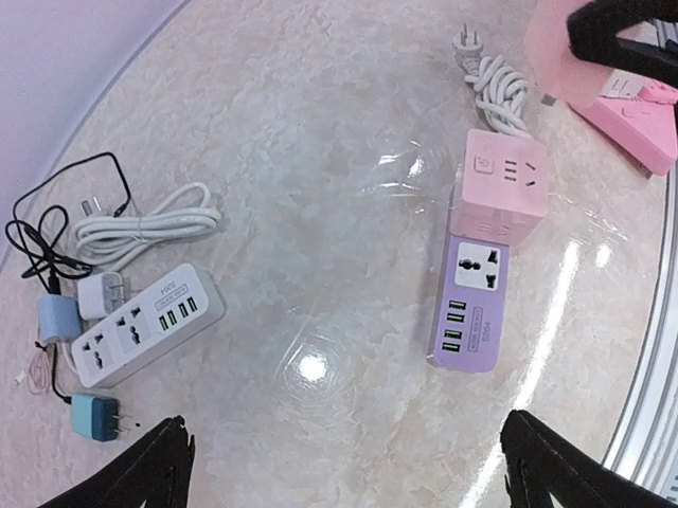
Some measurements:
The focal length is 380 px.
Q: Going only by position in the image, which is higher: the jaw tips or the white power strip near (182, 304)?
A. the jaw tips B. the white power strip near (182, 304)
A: B. the white power strip near (182, 304)
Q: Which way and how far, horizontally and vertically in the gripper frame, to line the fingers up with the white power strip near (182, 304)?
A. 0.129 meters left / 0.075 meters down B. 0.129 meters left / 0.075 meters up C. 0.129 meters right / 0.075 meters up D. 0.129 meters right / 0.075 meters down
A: A. 0.129 meters left / 0.075 meters down
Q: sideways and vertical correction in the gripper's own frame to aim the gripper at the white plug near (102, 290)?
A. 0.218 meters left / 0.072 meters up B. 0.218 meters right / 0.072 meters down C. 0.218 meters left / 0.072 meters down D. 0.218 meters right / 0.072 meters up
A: C. 0.218 meters left / 0.072 meters down
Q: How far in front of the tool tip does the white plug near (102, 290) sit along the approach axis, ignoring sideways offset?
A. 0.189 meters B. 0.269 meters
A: A. 0.189 meters
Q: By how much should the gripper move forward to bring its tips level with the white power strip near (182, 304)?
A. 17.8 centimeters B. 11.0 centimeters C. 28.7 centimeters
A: A. 17.8 centimeters
